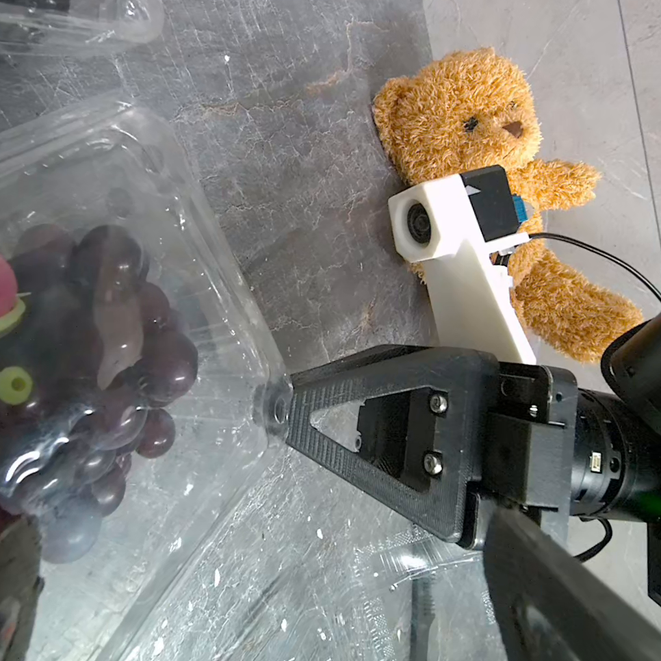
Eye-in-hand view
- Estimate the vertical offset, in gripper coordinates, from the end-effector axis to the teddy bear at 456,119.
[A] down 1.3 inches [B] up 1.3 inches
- [B] up 1.3 inches
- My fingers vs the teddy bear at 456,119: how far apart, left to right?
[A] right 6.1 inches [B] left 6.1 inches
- [A] right 6.1 inches
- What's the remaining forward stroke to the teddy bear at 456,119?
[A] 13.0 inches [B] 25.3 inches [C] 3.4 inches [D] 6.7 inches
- [A] 13.0 inches
